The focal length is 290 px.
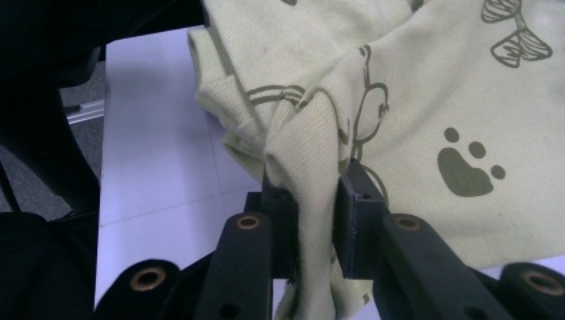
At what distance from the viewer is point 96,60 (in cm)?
27.5

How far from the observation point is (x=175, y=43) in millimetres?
363

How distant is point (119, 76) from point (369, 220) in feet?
1.17

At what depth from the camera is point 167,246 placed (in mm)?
234

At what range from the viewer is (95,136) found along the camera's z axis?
43.09 inches

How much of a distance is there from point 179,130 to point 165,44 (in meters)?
0.14

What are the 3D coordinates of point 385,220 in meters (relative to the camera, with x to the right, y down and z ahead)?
(0.025, 0.015, 0.071)

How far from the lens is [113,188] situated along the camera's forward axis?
10.37 inches

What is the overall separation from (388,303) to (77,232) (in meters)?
0.36

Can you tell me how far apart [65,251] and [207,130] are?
17.5cm

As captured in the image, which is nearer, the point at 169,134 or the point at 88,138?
the point at 169,134

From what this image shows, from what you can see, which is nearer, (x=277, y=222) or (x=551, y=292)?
(x=551, y=292)

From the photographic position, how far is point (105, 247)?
0.24 metres

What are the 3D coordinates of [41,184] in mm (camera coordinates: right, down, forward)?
(-847, 89, 1014)

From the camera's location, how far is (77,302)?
9.46 inches

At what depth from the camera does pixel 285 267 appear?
7.8 cm

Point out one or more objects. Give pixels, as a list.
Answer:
- cloth (428, 112)

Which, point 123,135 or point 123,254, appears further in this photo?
point 123,135
